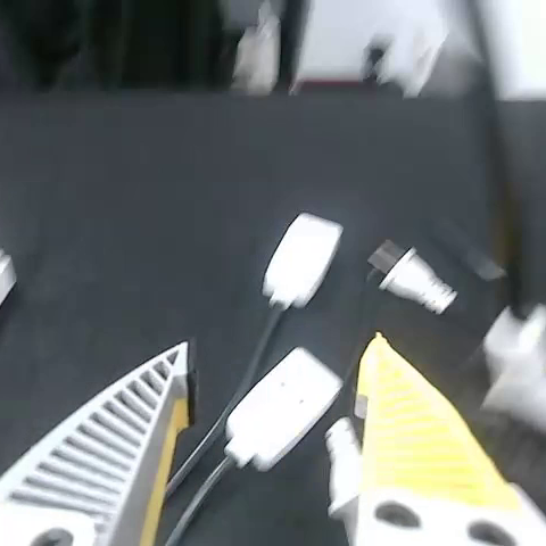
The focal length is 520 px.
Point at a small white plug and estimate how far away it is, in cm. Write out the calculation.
Position in the image: (342, 461)
Endpoints: (342, 417), (346, 503)
Apparent size = √((346 − 342)² + (503 − 417)²) = 86 px
Actual size ≈ 3.8 cm
Distance from the camera = focal length × actual size / apparent size = 520 × 3.8 / 86 = 23.0 cm
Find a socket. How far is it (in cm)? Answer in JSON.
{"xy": [281, 408], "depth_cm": 24.0}
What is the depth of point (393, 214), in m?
0.363
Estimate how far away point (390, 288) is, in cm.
31.5
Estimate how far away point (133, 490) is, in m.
0.084
